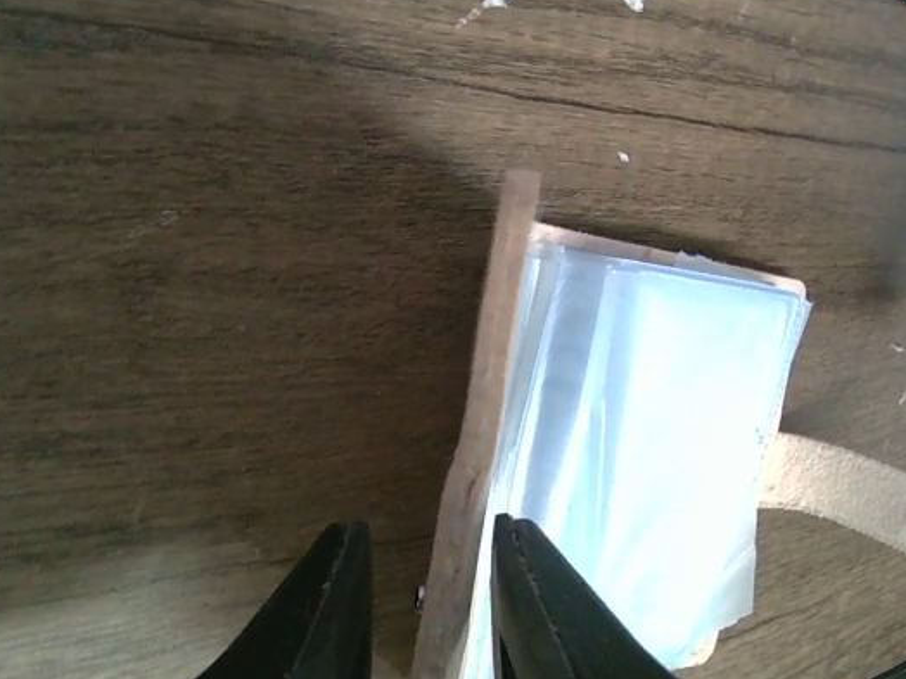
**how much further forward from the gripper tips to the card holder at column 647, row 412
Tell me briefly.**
The card holder at column 647, row 412: 4.2 centimetres.

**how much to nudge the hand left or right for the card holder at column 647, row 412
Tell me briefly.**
Around 4.3 centimetres right.

